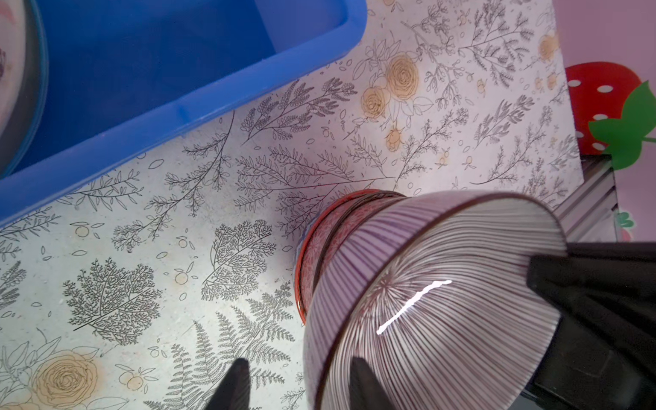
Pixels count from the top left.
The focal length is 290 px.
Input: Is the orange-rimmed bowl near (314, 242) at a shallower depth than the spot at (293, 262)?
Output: Yes
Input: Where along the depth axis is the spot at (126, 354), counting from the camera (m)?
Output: I'd estimate 0.200 meters.
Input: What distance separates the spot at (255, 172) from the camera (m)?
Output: The camera is 0.231 meters from the spot at (255, 172).
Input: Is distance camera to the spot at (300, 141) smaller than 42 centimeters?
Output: Yes
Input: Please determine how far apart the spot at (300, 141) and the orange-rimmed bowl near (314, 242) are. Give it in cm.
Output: About 9.6 centimeters.
